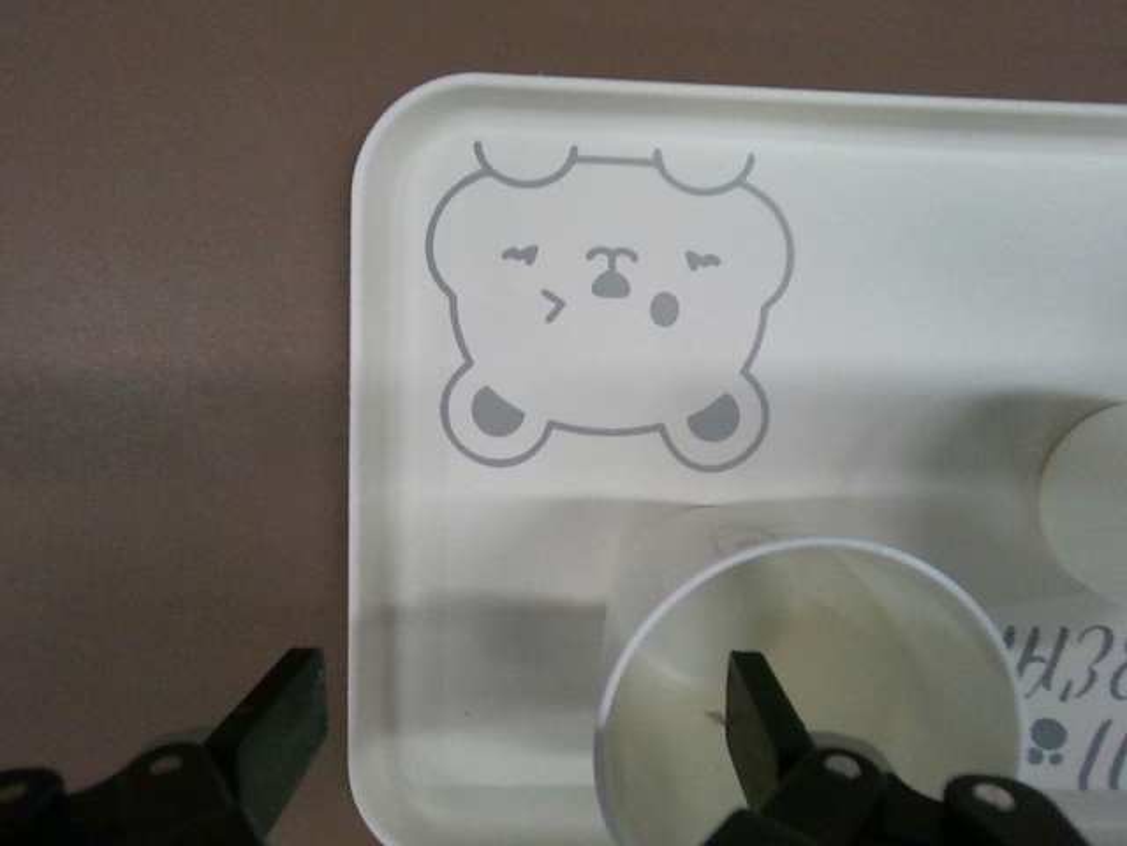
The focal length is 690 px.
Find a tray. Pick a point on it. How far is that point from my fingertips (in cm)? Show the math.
Where the fingertips would meet: pixel (526, 689), depth ≈ 16.4 cm
Tray: pixel (643, 300), depth ≈ 19.4 cm
Forward = object depth - fingertip depth = 19.4 - 16.4 = 3.0 cm
Right of the fingertips ≈ 3.1 cm
Down from the fingertips ≈ -9.9 cm
Distance = sqrt(forward^2 + right^2 + down^2) = sqrt(3.0^2 + 3.1^2 + (-9.9)^2) = 10.8 cm
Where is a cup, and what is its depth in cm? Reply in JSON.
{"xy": [886, 660], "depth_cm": 17.4}
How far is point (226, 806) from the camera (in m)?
0.089
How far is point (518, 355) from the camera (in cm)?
19.4
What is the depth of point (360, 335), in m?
0.185
